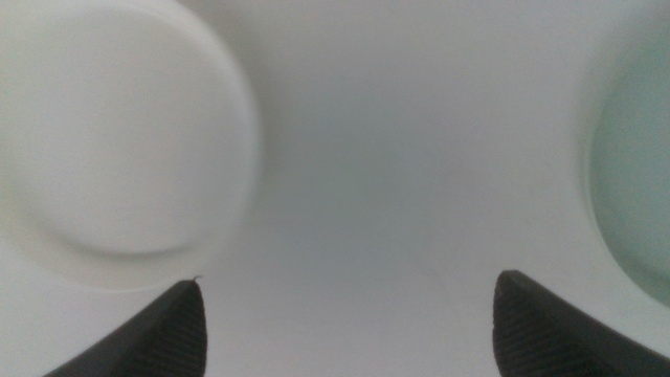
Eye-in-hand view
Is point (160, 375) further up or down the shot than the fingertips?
Down

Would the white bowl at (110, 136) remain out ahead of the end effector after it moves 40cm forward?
Nope

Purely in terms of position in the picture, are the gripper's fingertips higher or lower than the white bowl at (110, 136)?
Lower

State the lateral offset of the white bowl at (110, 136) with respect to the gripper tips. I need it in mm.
Left 142mm

